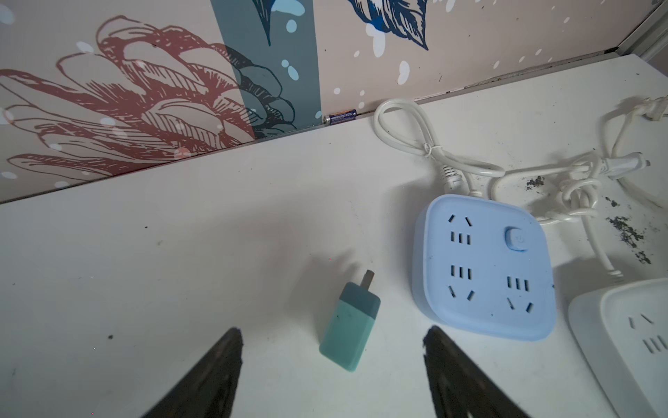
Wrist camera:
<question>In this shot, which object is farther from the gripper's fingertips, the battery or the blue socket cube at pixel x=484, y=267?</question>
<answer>battery</answer>
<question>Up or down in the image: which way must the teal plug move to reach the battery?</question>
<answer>up</answer>
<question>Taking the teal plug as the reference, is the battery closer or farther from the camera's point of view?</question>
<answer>farther</answer>
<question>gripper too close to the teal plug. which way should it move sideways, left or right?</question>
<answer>left</answer>
